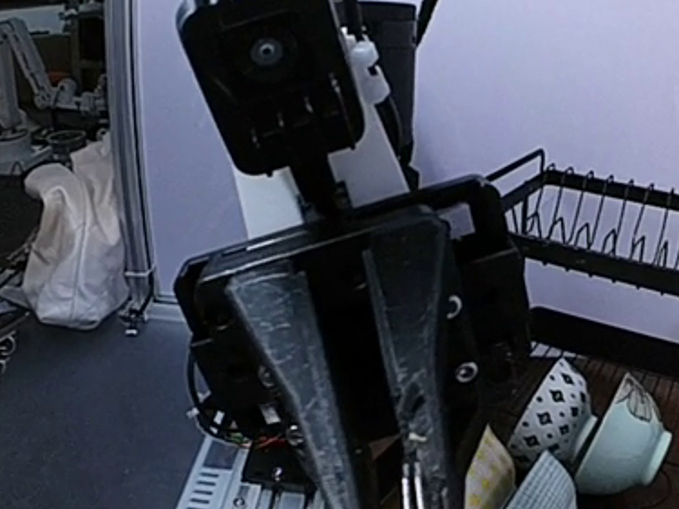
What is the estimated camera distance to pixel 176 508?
0.50 m

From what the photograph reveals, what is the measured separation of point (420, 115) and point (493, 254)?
0.54m

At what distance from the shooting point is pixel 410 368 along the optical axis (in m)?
0.12

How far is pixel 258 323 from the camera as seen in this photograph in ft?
0.47

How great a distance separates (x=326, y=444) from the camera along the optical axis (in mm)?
116

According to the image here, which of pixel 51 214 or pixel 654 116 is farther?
pixel 51 214

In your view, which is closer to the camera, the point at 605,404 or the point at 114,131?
the point at 605,404

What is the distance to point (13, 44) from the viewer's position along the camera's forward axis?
3.751 feet

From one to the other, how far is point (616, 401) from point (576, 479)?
0.244ft

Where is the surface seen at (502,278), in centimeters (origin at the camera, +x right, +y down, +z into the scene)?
(4.8, 0.7, 17.7)

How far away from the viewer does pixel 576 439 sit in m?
0.48

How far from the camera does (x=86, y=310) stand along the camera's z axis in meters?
0.72

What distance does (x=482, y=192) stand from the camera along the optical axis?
173 millimetres

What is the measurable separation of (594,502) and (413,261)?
44.6cm

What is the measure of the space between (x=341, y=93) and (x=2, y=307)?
2.627ft

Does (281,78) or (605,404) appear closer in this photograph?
(281,78)

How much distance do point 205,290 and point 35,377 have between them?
0.60m

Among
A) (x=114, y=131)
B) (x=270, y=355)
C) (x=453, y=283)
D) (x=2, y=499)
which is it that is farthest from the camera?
(x=114, y=131)

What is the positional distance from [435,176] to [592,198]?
0.19 m

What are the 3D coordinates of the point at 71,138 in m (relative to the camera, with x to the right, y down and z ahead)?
(-0.570, -0.235, 1.202)

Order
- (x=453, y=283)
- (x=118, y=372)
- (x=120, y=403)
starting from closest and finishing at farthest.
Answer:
(x=453, y=283) → (x=120, y=403) → (x=118, y=372)

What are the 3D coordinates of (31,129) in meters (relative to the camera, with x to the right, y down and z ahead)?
(-0.689, -0.265, 1.233)

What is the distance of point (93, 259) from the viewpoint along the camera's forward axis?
2.368 ft
